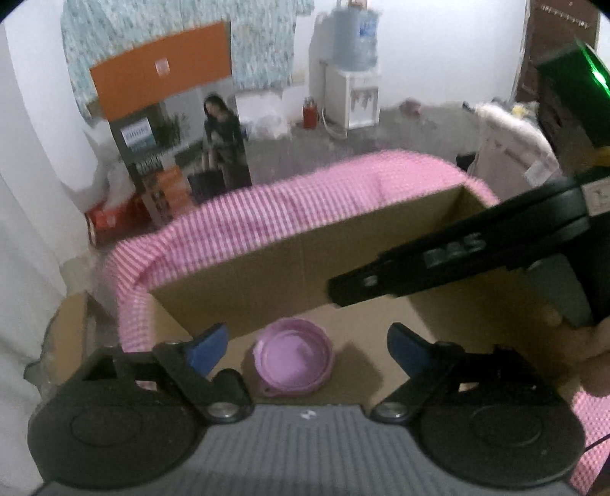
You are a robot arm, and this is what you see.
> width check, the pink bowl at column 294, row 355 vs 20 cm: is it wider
no
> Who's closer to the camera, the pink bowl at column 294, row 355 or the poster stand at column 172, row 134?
pink bowl
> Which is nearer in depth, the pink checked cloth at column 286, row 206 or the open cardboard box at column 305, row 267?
open cardboard box
